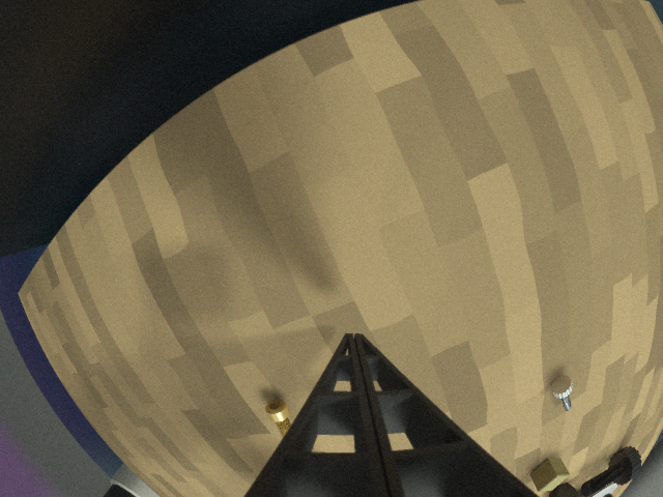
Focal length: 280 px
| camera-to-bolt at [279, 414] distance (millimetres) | 129 |
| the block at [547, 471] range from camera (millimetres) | 128 |
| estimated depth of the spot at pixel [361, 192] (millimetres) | 113 |
